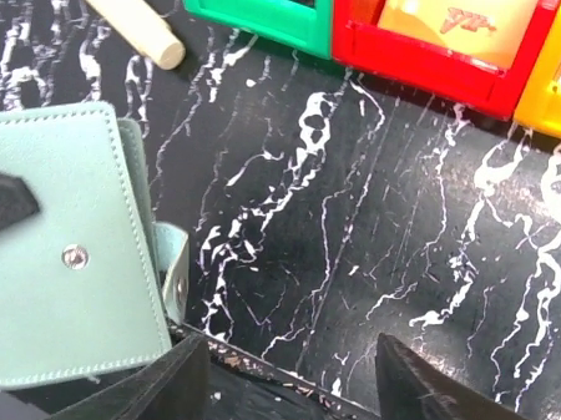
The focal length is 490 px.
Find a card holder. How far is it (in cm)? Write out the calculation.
Location: (59, 297)
Opposite edges: (18, 112), (100, 373)
Size in pixels = √((100 − 18)² + (373 − 112)²) = 274 px
Real size ≈ 10.1 cm
Distance = focal length × real size ÷ size in pixels = 490 × 10.1 ÷ 274 = 18.1 cm
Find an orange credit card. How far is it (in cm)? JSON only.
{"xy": [476, 18], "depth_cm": 30.4}
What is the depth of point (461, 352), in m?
0.326
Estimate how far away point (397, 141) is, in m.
0.335
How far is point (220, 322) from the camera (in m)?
0.388
